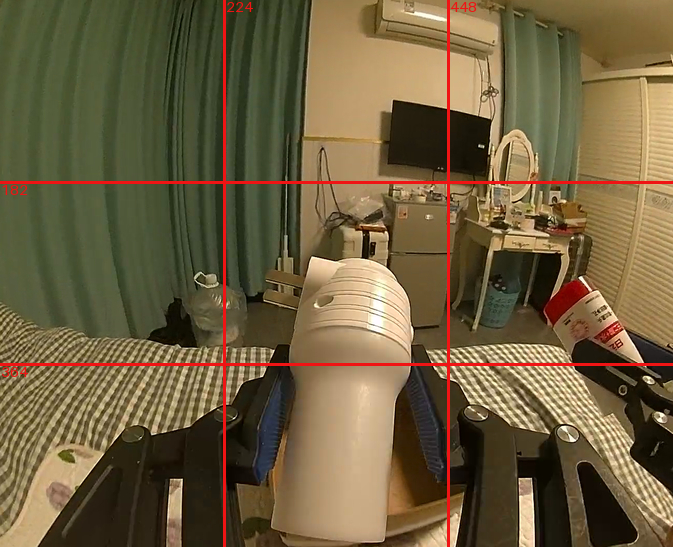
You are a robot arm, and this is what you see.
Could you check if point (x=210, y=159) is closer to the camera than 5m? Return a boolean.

True

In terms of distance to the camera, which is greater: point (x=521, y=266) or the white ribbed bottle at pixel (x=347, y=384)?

Point (x=521, y=266).

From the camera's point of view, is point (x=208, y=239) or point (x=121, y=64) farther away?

Point (x=208, y=239).

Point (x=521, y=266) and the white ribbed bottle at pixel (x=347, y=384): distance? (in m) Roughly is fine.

2.6m.

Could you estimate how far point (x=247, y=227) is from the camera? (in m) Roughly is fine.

2.1m.

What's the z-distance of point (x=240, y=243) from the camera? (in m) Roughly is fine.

2.2m.

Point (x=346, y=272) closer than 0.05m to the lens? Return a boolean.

False

